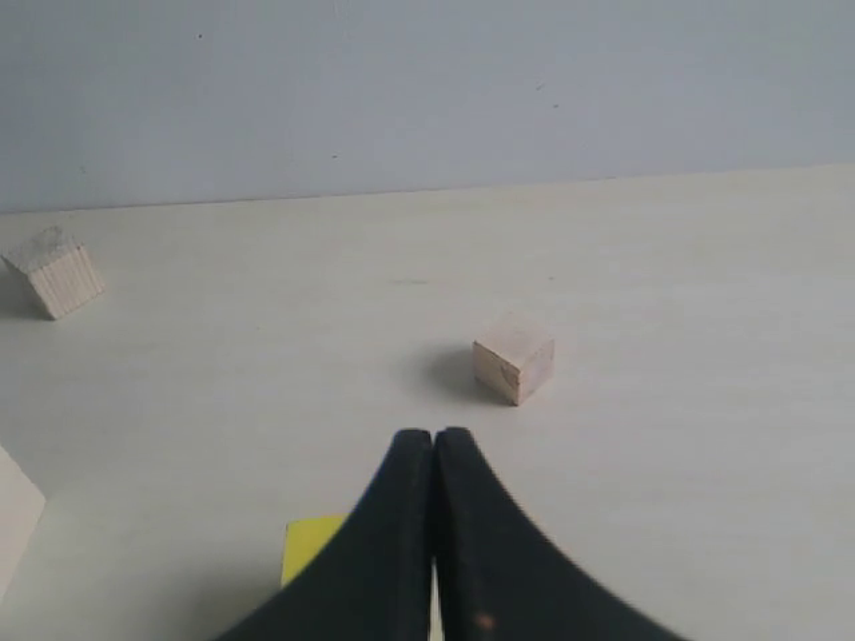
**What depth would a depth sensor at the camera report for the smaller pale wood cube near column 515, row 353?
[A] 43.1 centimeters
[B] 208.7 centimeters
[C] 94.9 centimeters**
[A] 43.1 centimeters

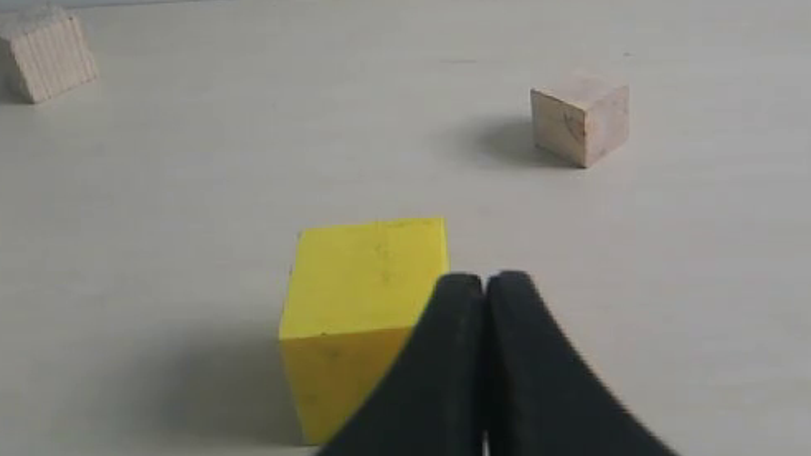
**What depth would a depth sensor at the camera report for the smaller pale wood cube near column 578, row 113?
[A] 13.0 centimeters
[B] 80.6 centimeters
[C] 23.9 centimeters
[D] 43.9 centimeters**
[D] 43.9 centimeters

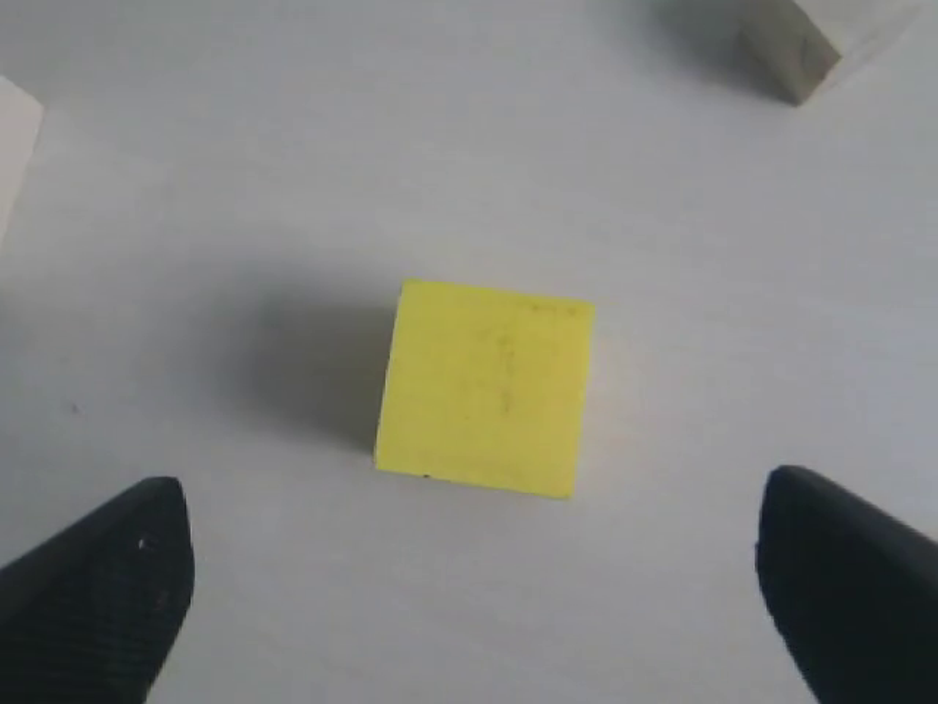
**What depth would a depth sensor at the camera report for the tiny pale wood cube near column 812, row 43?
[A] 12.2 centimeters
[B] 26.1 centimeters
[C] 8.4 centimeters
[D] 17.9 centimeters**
[B] 26.1 centimeters

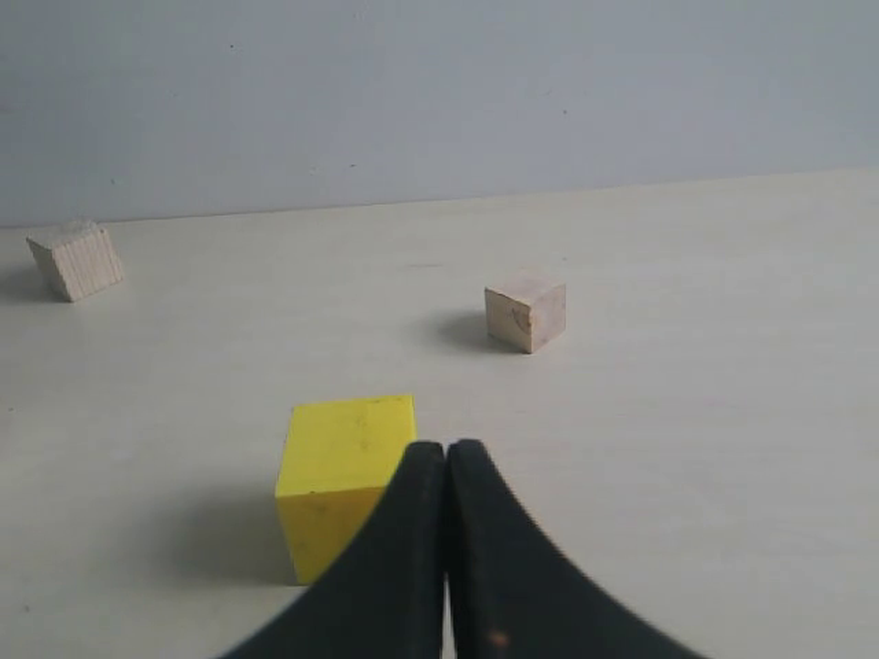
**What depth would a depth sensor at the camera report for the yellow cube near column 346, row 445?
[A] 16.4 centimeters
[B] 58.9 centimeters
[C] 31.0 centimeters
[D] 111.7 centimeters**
[C] 31.0 centimeters

